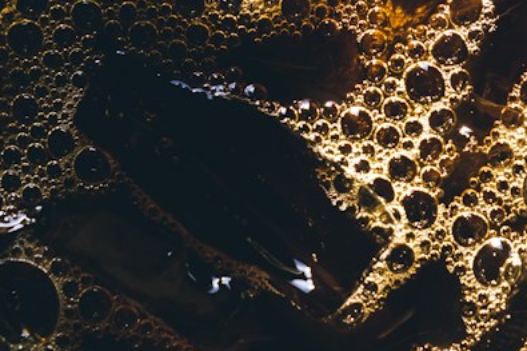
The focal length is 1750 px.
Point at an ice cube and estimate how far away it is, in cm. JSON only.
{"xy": [228, 179], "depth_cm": 16.2}
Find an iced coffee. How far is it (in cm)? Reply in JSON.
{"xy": [336, 83], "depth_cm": 16.5}
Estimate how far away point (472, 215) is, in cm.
16.6
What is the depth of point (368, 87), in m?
0.165
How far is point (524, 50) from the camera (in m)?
0.164
